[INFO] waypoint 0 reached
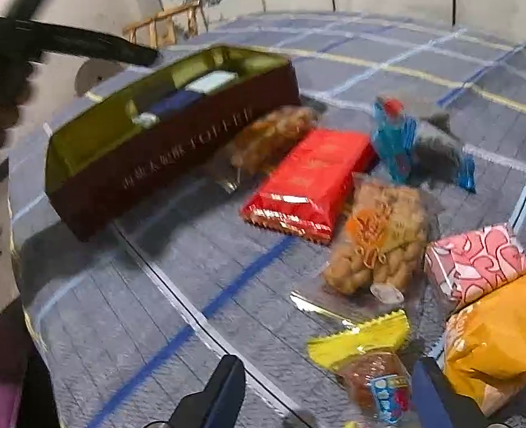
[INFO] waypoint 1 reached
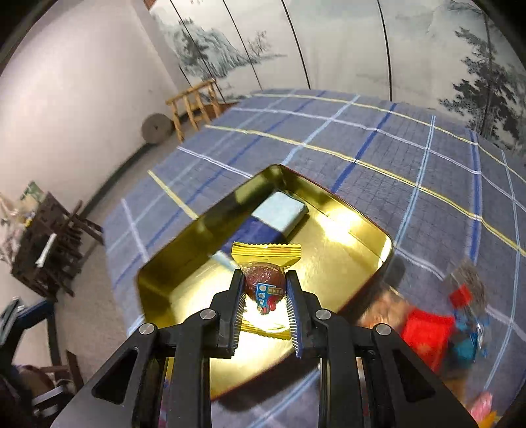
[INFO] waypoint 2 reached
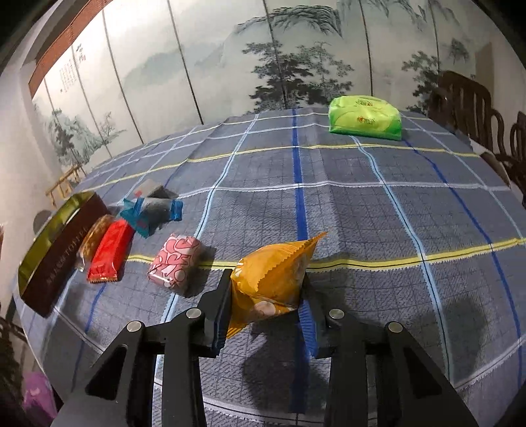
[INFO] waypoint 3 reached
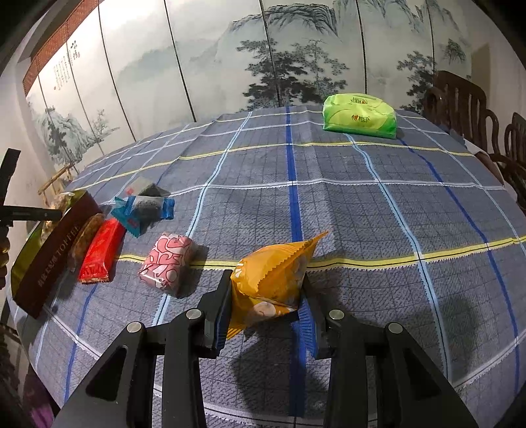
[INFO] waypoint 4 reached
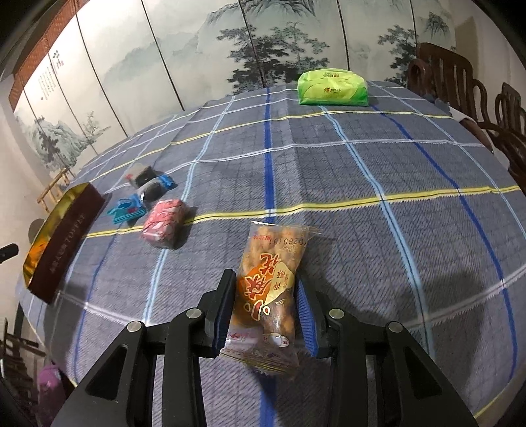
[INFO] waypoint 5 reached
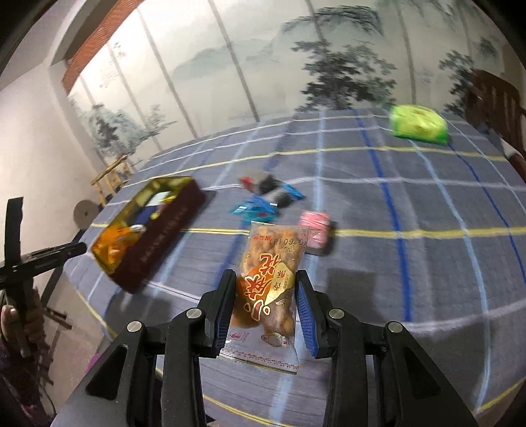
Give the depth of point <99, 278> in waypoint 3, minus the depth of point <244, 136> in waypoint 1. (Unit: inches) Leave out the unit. -10.6
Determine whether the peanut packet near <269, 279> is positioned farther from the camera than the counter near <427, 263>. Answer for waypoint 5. no
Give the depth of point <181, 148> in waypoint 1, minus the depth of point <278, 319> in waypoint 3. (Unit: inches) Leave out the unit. 15.4
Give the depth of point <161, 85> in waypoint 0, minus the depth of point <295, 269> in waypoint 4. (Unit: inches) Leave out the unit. 11.5
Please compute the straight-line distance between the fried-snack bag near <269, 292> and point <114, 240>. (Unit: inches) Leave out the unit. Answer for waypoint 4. 8.7
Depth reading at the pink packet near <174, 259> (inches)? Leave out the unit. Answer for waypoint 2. 5.8
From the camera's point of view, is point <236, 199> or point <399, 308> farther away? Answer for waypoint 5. point <236, 199>
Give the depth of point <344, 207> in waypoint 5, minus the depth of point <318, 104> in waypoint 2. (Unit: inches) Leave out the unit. -25.7
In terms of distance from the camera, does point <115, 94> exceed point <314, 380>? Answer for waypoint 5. yes
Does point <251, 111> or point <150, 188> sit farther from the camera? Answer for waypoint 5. point <251, 111>
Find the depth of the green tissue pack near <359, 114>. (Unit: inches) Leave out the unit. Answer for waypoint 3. 11.1
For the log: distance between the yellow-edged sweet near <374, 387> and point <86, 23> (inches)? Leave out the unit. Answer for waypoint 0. 138.5
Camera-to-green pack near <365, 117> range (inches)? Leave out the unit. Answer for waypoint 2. 11.0
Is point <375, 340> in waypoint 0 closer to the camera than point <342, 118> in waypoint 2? yes
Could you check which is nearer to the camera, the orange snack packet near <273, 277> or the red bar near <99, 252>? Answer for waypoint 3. orange snack packet
